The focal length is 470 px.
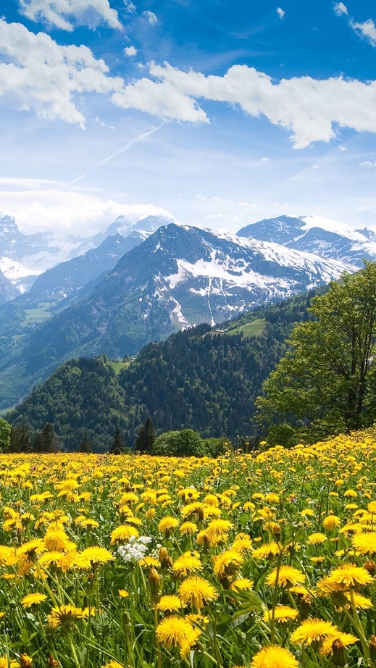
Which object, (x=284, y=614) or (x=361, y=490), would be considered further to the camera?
(x=361, y=490)

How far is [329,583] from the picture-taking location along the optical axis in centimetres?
203

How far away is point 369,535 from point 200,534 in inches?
40.0

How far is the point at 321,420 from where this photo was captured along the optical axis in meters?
34.1

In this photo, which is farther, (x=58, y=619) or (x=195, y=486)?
(x=195, y=486)

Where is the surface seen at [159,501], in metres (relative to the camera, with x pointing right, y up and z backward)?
(-0.36, -2.07, -5.73)

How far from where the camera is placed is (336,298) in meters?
33.7

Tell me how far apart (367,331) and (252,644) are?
108ft

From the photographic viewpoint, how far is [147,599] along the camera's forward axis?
308 cm

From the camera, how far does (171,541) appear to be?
415 cm

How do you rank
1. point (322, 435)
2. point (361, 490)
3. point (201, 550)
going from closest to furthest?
point (201, 550), point (361, 490), point (322, 435)

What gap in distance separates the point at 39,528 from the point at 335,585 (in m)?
3.20

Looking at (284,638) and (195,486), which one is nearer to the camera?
(284,638)

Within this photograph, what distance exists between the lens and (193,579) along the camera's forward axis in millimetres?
2131

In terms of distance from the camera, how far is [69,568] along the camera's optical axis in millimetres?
2678

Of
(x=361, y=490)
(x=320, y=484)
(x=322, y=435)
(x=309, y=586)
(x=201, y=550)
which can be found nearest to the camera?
(x=309, y=586)

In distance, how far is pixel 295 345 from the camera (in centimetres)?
3578

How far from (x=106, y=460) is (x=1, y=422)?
6924 cm

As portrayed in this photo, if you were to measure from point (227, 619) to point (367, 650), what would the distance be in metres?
0.94

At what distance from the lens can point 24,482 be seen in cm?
749

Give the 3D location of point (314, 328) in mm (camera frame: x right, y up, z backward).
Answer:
(9396, 346, -34904)

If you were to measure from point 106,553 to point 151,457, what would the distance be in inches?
522

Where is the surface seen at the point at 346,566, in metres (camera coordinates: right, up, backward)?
(0.72, -1.06, -2.10)
